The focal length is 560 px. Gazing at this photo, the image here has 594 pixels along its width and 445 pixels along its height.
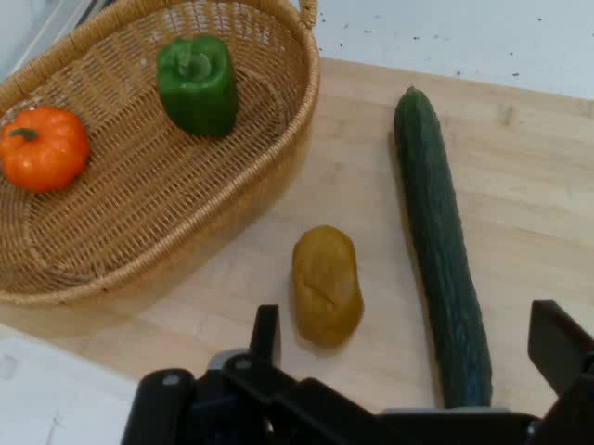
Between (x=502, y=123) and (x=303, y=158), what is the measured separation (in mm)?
183

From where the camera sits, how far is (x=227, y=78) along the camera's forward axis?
48.6cm

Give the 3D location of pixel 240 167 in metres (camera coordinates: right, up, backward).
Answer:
(-0.053, 0.051, -0.527)

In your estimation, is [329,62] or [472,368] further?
[329,62]

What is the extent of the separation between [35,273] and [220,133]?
0.206 meters

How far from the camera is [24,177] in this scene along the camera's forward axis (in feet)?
1.670

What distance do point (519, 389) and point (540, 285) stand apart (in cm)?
8.3

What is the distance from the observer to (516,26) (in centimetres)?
56.8

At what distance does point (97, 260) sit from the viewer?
50.2cm

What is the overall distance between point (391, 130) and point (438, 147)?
0.231 ft

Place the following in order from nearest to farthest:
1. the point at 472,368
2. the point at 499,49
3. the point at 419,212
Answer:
the point at 472,368 → the point at 419,212 → the point at 499,49

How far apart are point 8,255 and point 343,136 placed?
12.73 inches

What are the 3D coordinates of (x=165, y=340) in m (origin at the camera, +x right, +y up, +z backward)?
(-0.110, -0.099, -0.468)

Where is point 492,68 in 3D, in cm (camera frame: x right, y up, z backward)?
(18.9, 14.9, -54.8)

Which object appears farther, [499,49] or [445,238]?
[499,49]

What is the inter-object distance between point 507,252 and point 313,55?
232 millimetres

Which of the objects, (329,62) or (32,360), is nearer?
(32,360)

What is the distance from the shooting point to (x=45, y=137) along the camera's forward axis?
514mm

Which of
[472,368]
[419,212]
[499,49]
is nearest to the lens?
[472,368]

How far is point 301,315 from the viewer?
411 millimetres

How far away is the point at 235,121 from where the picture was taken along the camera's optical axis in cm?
54.3

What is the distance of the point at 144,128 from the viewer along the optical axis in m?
0.568

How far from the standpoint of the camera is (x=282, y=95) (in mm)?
559
